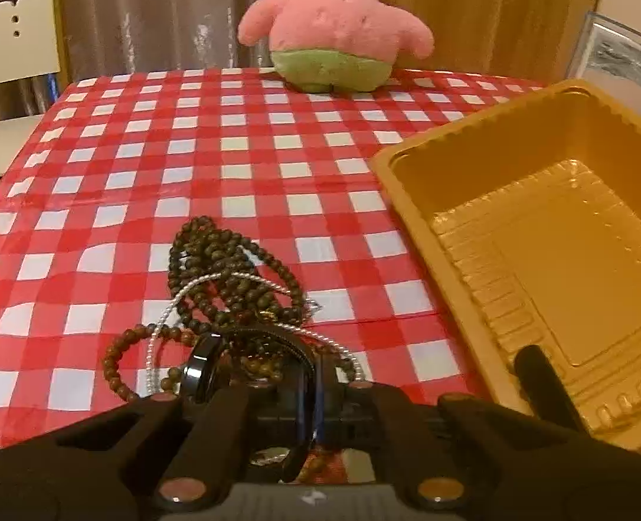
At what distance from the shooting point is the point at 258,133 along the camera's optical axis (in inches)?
17.48

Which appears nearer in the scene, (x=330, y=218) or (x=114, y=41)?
(x=330, y=218)

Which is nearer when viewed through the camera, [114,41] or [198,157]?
[198,157]

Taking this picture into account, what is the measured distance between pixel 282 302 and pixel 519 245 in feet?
0.590

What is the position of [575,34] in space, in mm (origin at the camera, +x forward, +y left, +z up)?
(599, -448, 393)

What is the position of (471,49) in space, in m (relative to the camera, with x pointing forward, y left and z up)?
(0.613, -0.241, 0.333)

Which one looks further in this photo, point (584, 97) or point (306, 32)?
point (306, 32)

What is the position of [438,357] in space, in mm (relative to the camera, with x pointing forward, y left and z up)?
(259, -73, -60)

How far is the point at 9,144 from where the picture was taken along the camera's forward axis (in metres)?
1.070

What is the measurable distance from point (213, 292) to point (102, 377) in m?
0.092

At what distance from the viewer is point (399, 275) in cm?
30.9

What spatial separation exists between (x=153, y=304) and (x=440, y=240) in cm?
21.6

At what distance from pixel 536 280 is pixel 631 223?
101 millimetres

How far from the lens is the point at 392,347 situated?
26.4cm

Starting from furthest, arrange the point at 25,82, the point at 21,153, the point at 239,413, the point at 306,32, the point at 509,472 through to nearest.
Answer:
the point at 25,82 → the point at 306,32 → the point at 21,153 → the point at 239,413 → the point at 509,472

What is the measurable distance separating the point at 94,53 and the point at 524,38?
4.366 feet

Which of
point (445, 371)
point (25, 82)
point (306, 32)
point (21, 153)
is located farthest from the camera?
point (25, 82)

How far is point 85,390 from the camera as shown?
0.712ft

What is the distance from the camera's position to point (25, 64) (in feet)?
3.624

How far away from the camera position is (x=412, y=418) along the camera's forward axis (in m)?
0.085

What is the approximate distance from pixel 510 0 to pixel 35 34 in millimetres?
1335

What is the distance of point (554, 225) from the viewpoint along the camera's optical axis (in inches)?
12.11

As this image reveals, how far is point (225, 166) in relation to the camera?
1.291 ft
